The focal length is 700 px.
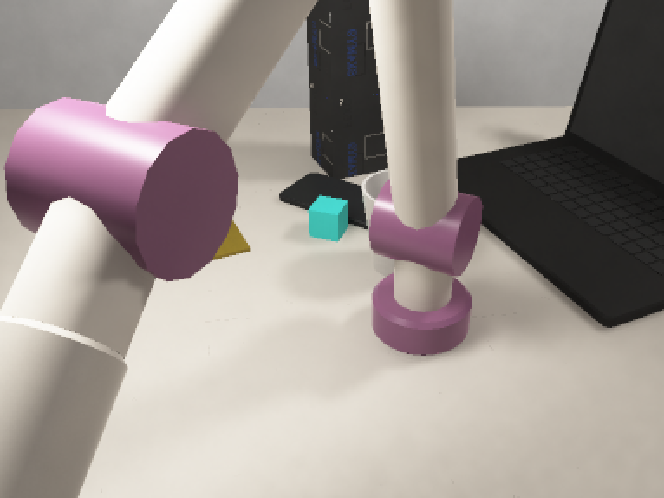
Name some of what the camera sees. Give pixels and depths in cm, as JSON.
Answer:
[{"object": "box", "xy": [344, 80], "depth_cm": 77.6}, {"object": "block", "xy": [328, 217], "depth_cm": 71.2}]

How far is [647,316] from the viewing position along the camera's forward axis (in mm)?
612

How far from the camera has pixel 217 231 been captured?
1.026 feet

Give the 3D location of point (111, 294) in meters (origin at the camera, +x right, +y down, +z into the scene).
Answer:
(-0.083, 0.017, 0.270)

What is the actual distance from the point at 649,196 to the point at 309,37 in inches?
16.65

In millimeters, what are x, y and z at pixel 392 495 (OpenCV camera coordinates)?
(40, 164, 461)

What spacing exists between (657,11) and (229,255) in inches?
21.30

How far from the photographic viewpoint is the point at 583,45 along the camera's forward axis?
3.934 feet

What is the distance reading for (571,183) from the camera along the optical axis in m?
0.80

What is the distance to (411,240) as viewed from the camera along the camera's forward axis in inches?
20.74

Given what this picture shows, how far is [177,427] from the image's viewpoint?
20.35 inches

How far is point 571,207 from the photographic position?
751 millimetres

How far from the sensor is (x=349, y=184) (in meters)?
0.81
